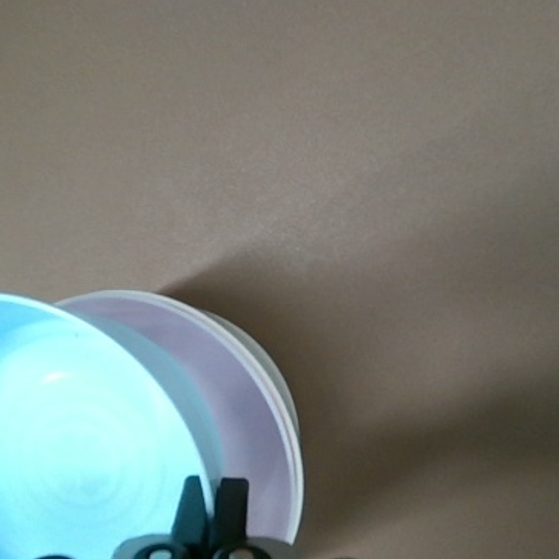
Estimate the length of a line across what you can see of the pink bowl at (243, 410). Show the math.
True span ≈ 10.0 cm
Edge pixels: (128, 291), (304, 496)
Apparent span = √((304 − 128)² + (496 − 291)²) = 270 px
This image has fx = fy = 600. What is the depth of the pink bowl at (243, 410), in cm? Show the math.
Distance = focal length × true span ÷ apparent span = 600 × 10.0 ÷ 270 = 22.2 cm
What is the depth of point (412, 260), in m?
0.210
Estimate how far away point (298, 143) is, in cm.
21.8
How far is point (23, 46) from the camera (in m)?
0.249
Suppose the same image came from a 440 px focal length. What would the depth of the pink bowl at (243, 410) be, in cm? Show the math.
Distance = focal length × true span ÷ apparent span = 440 × 10.0 ÷ 270 = 16.3 cm
